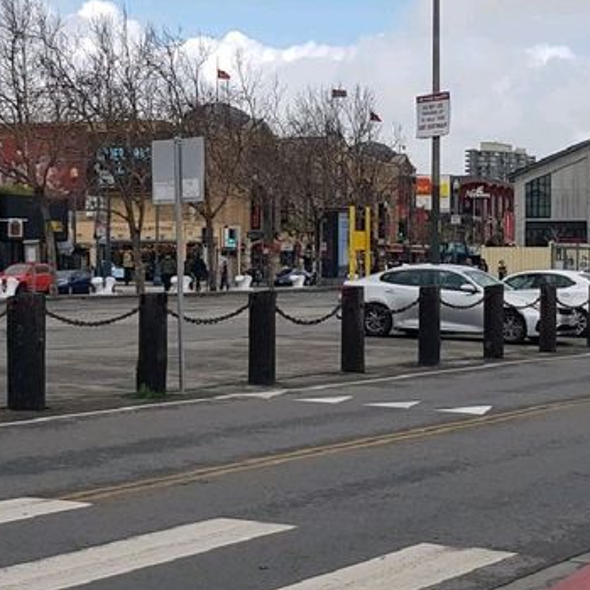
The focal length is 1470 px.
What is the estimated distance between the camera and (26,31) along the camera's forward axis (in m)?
53.9

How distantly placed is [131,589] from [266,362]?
38.3 feet

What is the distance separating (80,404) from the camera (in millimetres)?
16952

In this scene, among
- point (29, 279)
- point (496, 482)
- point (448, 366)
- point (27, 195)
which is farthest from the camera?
point (27, 195)

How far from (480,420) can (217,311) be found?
76.1ft

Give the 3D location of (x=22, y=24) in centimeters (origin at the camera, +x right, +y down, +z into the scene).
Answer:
(-991, -986, 5387)

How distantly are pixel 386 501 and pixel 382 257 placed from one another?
2496 inches

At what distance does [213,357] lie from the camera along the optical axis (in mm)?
24366

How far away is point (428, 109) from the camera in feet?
96.0

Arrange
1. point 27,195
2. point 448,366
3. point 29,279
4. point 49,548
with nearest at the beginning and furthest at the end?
point 49,548 < point 448,366 < point 29,279 < point 27,195

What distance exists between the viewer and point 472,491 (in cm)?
1145

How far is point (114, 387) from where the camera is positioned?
62.5 ft

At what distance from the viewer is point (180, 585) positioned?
8.14m

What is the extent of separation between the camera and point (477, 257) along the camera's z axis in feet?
232

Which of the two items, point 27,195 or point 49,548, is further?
point 27,195

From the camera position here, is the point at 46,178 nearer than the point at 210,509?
No

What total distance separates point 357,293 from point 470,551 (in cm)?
1237

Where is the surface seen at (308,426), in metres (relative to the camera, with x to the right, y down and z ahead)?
(0.14, 1.35, 15.21)

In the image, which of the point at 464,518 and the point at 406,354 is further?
the point at 406,354

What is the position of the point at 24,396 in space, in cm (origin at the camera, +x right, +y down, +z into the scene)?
(-288, 108, 1597)

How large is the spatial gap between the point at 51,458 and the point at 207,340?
15965mm

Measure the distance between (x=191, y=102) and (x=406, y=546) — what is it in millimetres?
53126

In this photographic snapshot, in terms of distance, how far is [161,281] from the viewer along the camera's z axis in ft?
215
